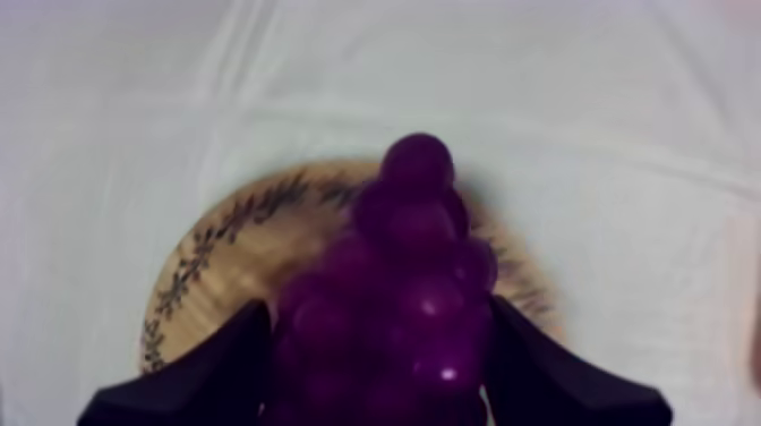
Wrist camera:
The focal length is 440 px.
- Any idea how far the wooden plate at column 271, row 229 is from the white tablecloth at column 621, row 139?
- 10.6 inches.
